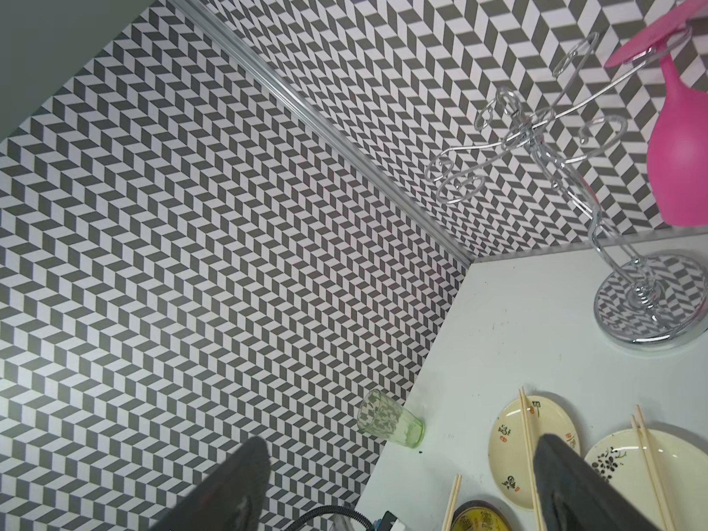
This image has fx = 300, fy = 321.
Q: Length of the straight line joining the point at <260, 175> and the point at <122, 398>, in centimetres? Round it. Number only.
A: 50
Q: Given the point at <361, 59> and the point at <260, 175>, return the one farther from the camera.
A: point at <260, 175>
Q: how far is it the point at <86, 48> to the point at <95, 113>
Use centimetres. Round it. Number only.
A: 11
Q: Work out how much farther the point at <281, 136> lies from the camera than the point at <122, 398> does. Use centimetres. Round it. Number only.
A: 12
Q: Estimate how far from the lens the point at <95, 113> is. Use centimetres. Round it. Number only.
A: 64
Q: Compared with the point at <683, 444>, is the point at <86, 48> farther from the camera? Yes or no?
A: yes
